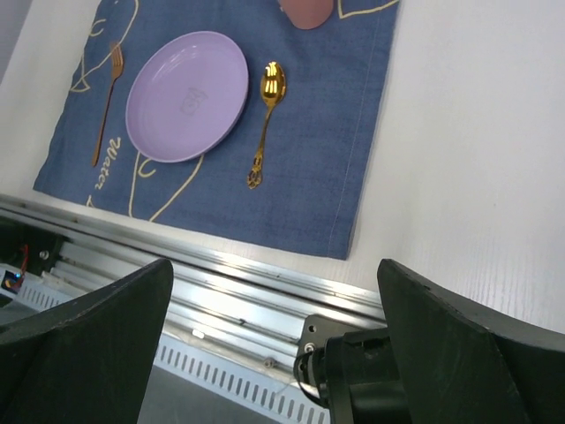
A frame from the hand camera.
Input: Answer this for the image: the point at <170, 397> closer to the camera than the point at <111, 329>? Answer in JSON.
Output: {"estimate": false}
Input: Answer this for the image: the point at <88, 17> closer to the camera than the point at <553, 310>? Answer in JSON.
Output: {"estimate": false}
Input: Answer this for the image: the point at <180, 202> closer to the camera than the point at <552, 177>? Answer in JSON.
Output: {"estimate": false}
